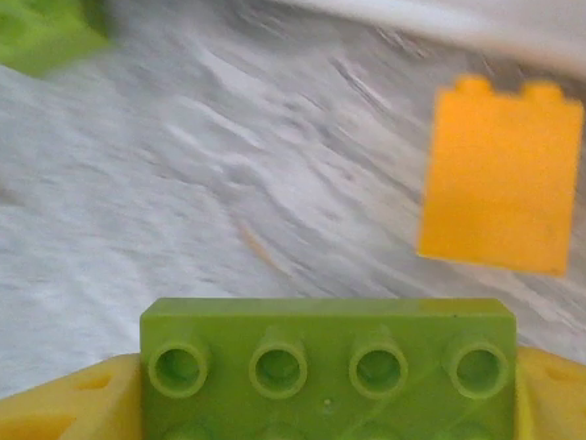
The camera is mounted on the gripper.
more remote of the spot at (487, 373) and the spot at (142, 7) ... the spot at (142, 7)
the lime green two-by-four brick located at (327, 397) depth estimate ... 84mm
depth to the spot at (437, 233) ... 114mm
camera-to-spot at (21, 405) distance ... 77mm
farther from viewpoint the spot at (190, 307) vs the spot at (469, 192) ... the spot at (469, 192)
sensor-to-spot at (217, 106) distance ... 160mm
the lime green two-by-four brick located at (327, 397)–the spot at (217, 106) distance ... 103mm
